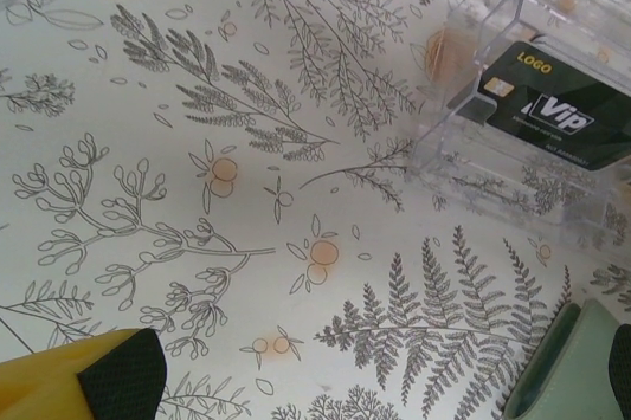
Lining my fingers up with the card holder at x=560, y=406 takes a sideways move of 87 mm to the right.
The TCP must translate sideways to align with the black card at x=553, y=107, by 76 mm to the right.
Along the gripper's pointing direction, the card holder lies ahead of the fingertips by 82 mm.
The approach-axis offset between the TCP and the black card at x=553, y=107 is 129 mm.
